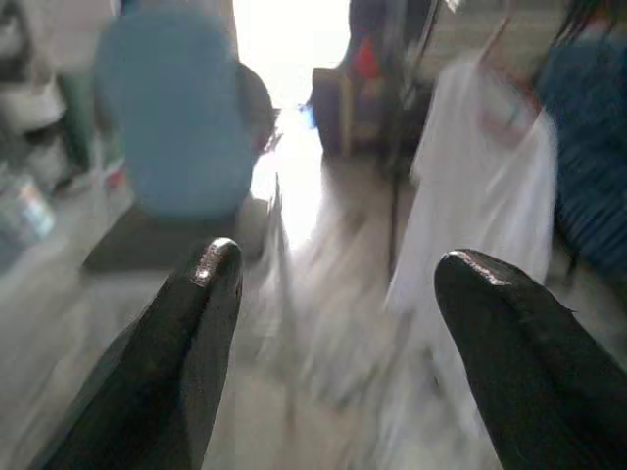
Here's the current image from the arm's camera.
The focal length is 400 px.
How far is point (33, 406) from me, looking through this camera?
=> 37.3 inches
What depth would a depth sensor at the camera report for point (258, 348)?
=> 43.2 inches
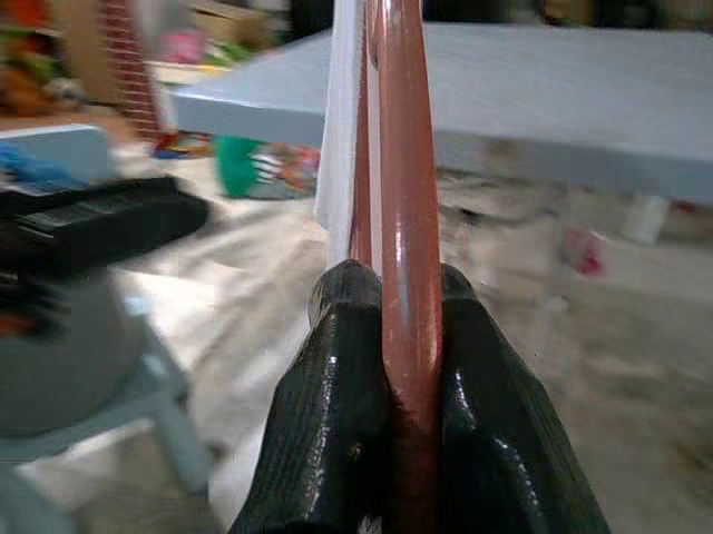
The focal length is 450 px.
How far is point (168, 368) from me, looking through this camera?
=> 40.5 inches
What depth would a depth sensor at the camera report for point (296, 99)?
=> 20.6 inches
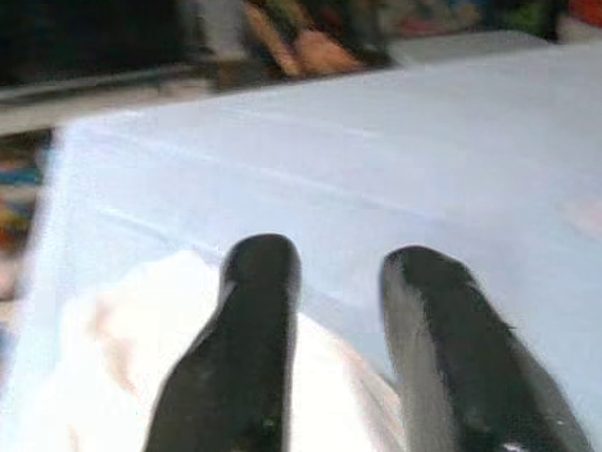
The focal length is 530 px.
How far is the cloth at (84, 437) from me, looking through this camera?
=> 9.3 inches
What depth would a depth sensor at the camera report for point (193, 244)?
=> 14.3 inches
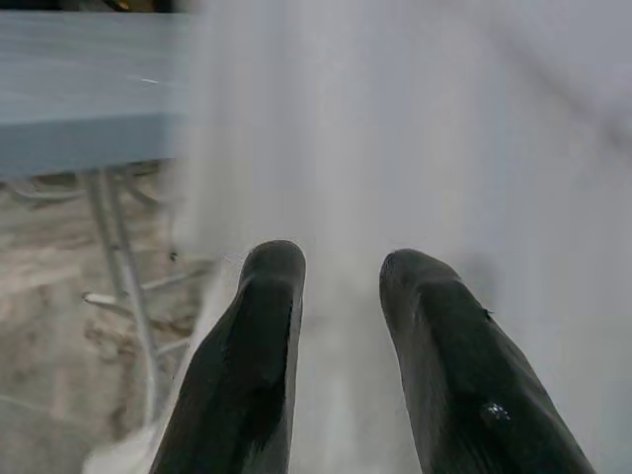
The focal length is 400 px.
How far is point (23, 441) from me, looking through this camera?
=> 32.8 inches
What depth would a depth sensor at the camera report for point (31, 389)?
=> 35.6 inches
